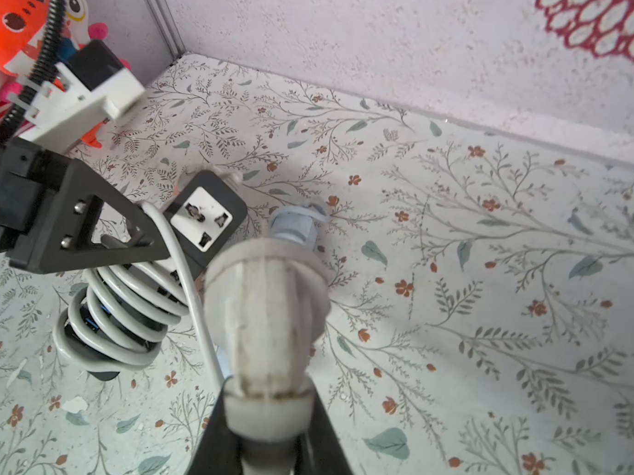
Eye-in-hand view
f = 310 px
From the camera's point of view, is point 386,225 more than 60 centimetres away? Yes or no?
No

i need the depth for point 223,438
6.9 centimetres

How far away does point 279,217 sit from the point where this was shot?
33.2 centimetres

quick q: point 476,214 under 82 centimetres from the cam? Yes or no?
Yes

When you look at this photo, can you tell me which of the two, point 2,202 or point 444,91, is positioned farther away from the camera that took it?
Point 444,91

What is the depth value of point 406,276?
33.5 centimetres

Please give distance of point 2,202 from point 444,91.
50.0 centimetres

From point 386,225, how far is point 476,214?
9.3 centimetres

